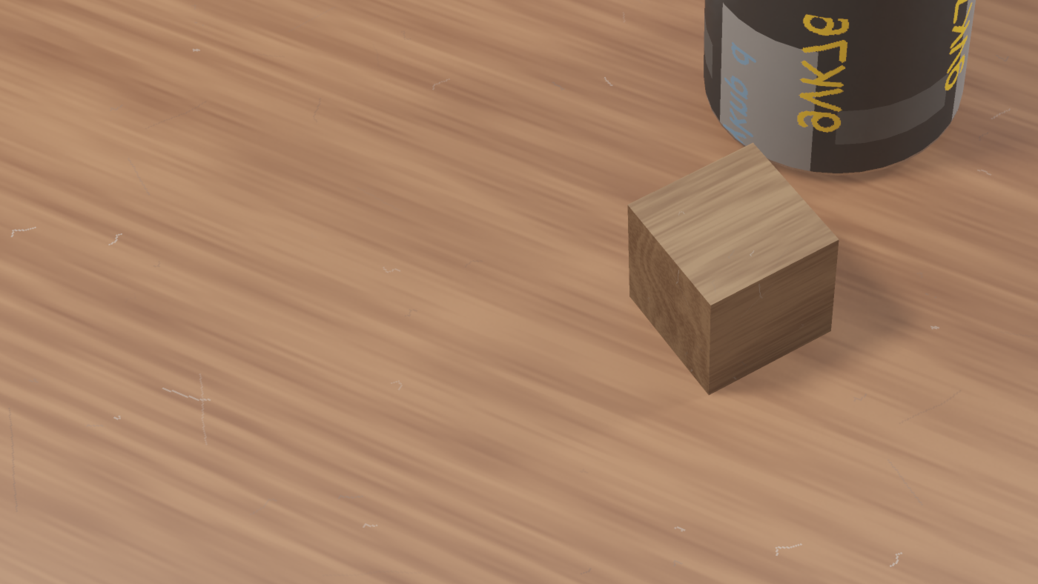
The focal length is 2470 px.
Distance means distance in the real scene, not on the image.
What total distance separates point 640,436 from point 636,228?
0.178 feet

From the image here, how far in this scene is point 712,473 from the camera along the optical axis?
0.633m

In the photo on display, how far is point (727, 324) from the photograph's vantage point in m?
0.628

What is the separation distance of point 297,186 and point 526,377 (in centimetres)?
9.5

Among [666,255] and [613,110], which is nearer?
[666,255]

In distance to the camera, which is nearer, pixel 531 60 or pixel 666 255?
pixel 666 255

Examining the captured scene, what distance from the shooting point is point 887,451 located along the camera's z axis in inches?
24.96

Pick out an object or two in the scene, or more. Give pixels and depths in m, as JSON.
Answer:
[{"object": "block", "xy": [732, 267], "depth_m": 0.624}]

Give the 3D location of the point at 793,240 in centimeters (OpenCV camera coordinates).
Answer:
(7.0, -1.3, 62.8)

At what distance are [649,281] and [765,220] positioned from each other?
0.037m

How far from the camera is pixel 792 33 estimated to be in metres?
0.646

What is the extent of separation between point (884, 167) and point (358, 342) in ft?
0.507

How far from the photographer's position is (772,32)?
0.650 m

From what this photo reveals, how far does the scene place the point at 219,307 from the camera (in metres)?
0.673

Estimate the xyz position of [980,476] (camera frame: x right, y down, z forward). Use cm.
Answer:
(11.8, 4.7, 62.8)

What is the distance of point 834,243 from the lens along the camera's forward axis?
0.628 m

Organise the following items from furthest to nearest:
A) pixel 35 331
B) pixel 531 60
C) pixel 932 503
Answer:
pixel 531 60
pixel 35 331
pixel 932 503

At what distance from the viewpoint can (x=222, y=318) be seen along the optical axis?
26.42 inches
